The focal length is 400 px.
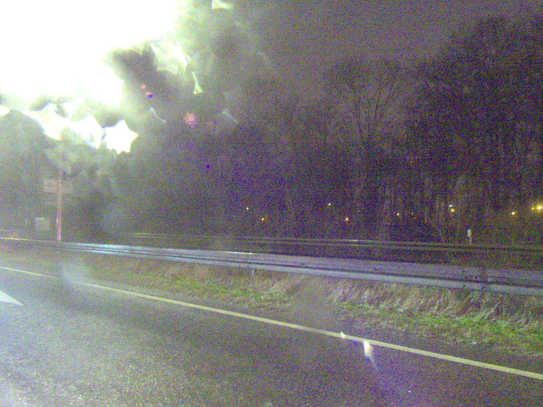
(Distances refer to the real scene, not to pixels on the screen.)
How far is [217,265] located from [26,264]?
7.96 m

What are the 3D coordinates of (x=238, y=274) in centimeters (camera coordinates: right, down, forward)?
(-73, 151, 879)

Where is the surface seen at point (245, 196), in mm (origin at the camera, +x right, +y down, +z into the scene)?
(-1930, -551, 30021)

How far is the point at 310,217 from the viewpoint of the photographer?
25976mm

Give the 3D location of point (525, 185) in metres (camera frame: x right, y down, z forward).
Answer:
(15.30, -1.06, 25.50)

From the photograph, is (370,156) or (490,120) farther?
(370,156)

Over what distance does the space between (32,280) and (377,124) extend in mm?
38240

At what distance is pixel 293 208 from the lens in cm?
2592

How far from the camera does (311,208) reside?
90.2 ft

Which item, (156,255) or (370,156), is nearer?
(156,255)

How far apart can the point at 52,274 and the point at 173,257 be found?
361 cm

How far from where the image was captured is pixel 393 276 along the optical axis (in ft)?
19.7

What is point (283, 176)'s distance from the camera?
2510 centimetres

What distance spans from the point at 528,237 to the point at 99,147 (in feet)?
158

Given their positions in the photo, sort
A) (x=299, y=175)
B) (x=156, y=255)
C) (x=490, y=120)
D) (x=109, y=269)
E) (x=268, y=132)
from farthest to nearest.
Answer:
(x=490, y=120) > (x=268, y=132) > (x=299, y=175) > (x=109, y=269) > (x=156, y=255)

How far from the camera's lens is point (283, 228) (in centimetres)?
2437

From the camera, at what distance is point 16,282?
9.03 metres

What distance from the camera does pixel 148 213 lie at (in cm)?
3765

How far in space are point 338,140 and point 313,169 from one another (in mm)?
40368

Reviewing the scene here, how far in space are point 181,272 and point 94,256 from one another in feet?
16.8

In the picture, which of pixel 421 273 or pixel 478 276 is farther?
pixel 421 273

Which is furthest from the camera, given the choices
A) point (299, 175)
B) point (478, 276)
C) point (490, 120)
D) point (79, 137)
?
point (79, 137)

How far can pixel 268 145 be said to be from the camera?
25142 millimetres
